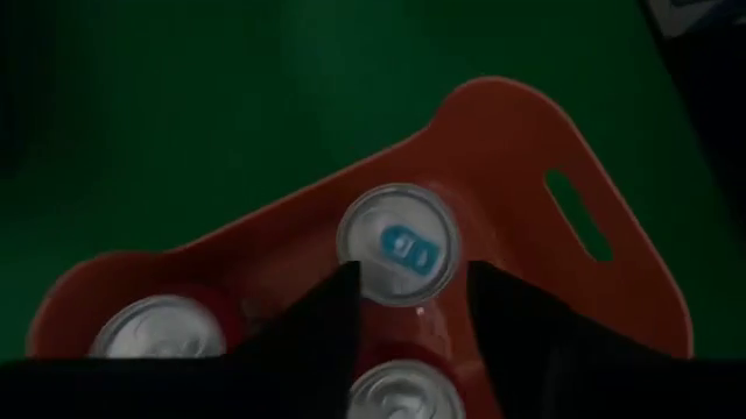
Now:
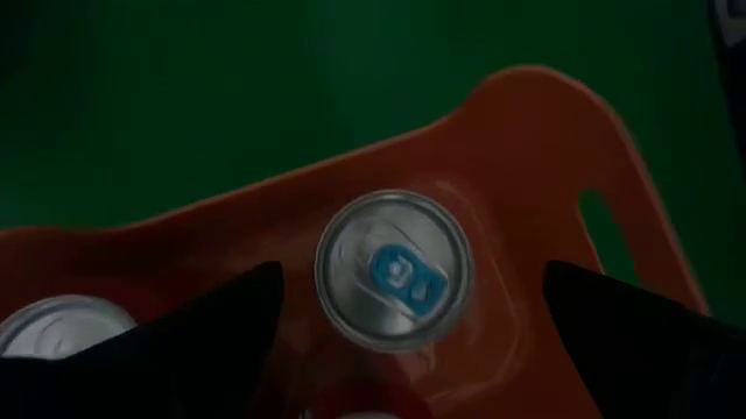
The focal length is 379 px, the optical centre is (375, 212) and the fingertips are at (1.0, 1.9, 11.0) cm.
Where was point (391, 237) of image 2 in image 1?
[393, 220]
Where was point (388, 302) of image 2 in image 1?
[398, 269]
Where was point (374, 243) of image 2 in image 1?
[380, 227]
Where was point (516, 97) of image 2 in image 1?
[480, 104]
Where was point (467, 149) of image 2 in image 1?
[449, 150]
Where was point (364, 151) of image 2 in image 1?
[365, 162]
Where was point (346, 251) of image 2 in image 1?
[360, 235]
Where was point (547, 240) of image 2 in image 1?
[526, 218]
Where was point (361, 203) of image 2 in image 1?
[366, 198]
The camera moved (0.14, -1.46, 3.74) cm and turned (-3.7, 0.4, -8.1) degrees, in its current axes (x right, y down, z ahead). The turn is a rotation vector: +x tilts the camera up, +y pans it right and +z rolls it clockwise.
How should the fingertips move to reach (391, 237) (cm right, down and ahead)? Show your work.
Match in image 1: (393, 220)
Lens distortion: small
With the camera's turn undone = (393, 220) rotated by (3.7, -0.4, 8.1) degrees = (391, 198)
Parallax in y = 198 − 237 = -39 px
Pixels from centre = 198 − 212 = -14 px
Depth = (focal length × move down − pixels from centre × move ahead) / parallax = (379 × (-1.46) − (-14) × 3.74) / (-39) = (-553.34 − (-52.36)) / (-39) = -500.98 / (-39) = 12.8 cm
Right of the camera = (x − centre x) × depth / focal length = (391 − 375) × 12.8 / 379 = 0.5 cm
Down from the camera = (y − centre y) × depth / focal length = (237 − 212) × 12.8 / 379 = 0.8 cm
From the fingertips = (right, down, depth) − fingertips = (0.5, 0.8, 12.8) − (1.0, 1.9, 11.0) = (-0.5, -1.1, 1.8) cm
Between the fingers? no
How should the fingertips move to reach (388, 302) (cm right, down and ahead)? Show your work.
Match in image 1: (398, 269)
Lens distortion: small
With the camera's turn undone = (398, 269) rotated by (3.7, -0.4, 8.1) degrees = (389, 247)
Parallax in y = 247 − 302 = -55 px
Pixels from centre = 247 − 212 = 35 px
Depth = (focal length × move down − pixels from centre × move ahead) / parallax = (379 × (-1.46) − 35 × 3.74) / (-55) = (-553.34 − 130.9) / (-55) = -684.24 / (-55) = 12.4 cm
Right of the camera = (x − centre x) × depth / focal length = (388 − 375) × 12.4 / 379 = 0.4 cm
Down from the camera = (y − centre y) × depth / focal length = (302 − 212) × 12.4 / 379 = 2.9 cm
From the fingertips = (right, down, depth) − fingertips = (0.4, 2.9, 12.4) − (1.0, 1.9, 11.0) = (-0.6, 1.0, 1.4) cm
Between the fingers? maybe
